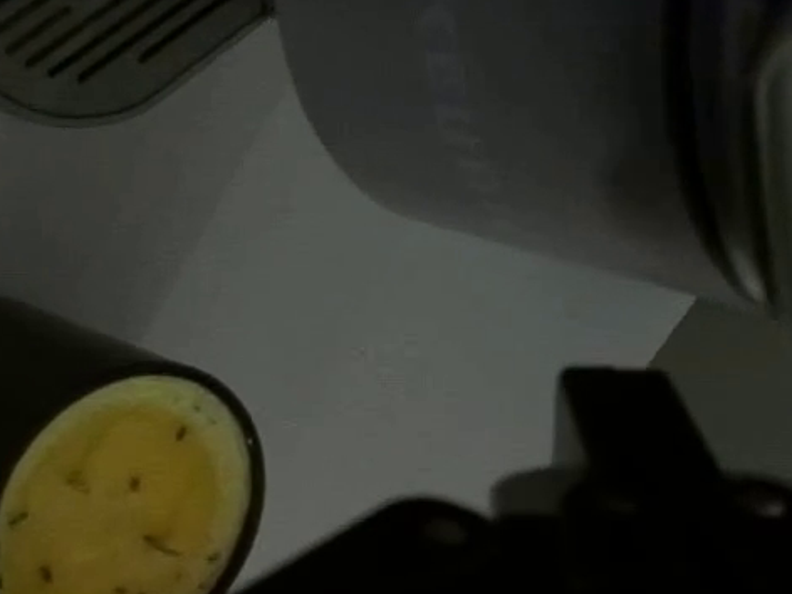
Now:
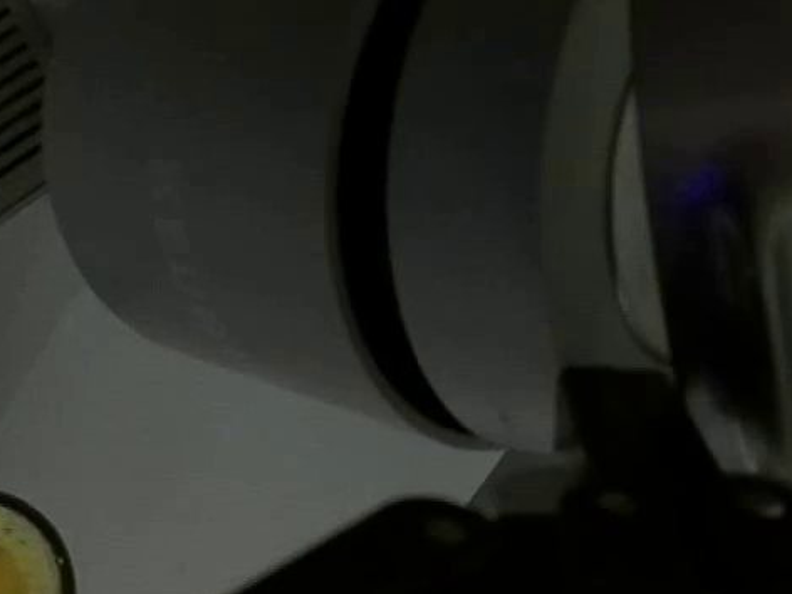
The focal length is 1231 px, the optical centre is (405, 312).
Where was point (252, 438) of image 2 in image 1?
[410, 324]
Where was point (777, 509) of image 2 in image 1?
on the gripper
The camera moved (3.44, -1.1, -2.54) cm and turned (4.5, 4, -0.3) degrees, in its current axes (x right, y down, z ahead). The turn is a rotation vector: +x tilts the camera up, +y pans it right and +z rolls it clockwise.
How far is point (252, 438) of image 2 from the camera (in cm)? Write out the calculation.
Same point in image 1: (410, 324)
Lens distortion: small
Without the rotation = (410, 324) rotated by (-4.5, -4, 0.3) degrees = (323, 421)
Disparity in x = 323 - 252 = 71 px
Pixels from centre = 323 - 405 = -82 px
Depth = (focal length · move right - pixels from centre · move ahead) / disparity = (1231 · 3.44 - (-82) · (-2.54)) / 71 = (4234.64 - 208.28) / 71 = 4026.36 / 71 = 56.7 cm
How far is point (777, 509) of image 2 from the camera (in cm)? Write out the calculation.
Same point in image 1: it moves with the camera, so can't triangulate
Estimated depth ≈ 12.7 cm
